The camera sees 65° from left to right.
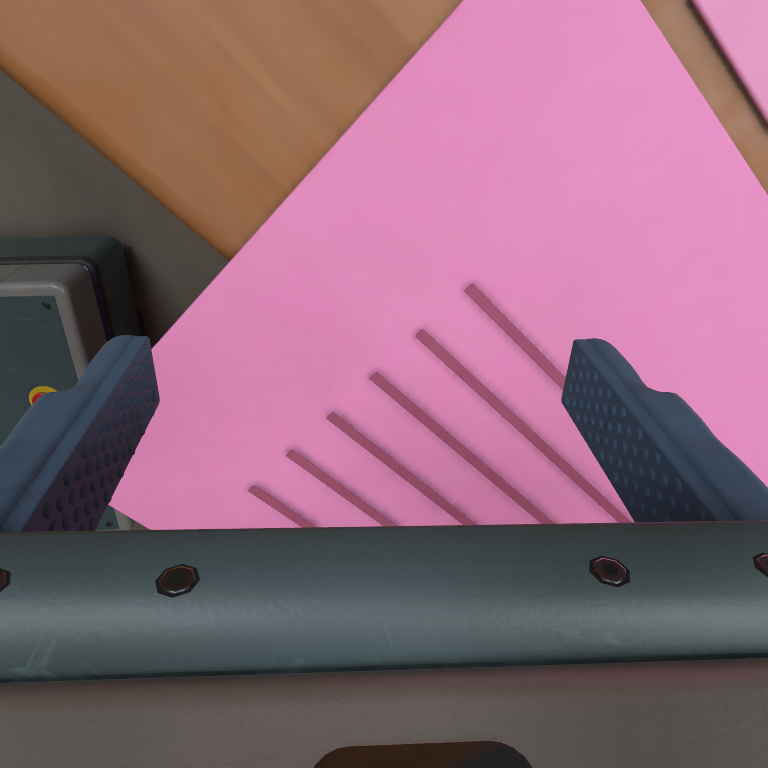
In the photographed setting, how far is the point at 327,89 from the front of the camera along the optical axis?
0.267 metres

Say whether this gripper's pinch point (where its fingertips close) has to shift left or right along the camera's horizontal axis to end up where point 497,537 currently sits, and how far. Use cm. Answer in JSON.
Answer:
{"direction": "right", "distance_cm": 1.9}

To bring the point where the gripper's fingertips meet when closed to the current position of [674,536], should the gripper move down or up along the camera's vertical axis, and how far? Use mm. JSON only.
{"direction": "down", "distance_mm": 23}

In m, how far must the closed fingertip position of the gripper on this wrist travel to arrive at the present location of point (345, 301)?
0.154

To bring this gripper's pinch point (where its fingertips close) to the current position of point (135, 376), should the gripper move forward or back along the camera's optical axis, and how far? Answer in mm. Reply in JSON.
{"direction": "back", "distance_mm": 19}

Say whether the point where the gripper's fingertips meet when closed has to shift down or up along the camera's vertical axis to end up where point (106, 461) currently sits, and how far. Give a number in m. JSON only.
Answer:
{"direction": "down", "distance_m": 0.020}

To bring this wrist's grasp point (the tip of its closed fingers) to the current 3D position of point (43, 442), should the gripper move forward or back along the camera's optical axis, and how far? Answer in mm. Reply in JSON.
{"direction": "back", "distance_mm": 52}

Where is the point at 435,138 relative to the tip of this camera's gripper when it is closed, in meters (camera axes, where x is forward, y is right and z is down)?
(0.113, 0.029, -0.109)

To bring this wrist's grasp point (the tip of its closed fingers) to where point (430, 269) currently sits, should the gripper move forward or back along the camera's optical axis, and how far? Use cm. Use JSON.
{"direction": "forward", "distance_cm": 14.3}

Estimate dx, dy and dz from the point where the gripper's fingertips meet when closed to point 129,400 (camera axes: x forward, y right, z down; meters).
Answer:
(-0.025, -0.053, 0.008)

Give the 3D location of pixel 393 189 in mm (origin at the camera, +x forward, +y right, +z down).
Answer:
(287, 5, -92)

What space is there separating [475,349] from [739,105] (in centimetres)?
16.7

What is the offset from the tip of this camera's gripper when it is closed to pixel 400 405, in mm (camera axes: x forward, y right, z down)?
(181, 14, 16)

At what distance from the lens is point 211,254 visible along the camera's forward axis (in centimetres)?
104.3

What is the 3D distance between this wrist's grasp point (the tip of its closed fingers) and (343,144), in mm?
154

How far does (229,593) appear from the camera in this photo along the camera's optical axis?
67 millimetres

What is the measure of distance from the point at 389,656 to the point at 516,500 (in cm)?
33.2

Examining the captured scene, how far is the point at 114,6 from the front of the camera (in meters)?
0.248

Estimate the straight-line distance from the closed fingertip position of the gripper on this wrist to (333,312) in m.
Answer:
0.156

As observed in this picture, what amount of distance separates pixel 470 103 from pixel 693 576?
248 mm
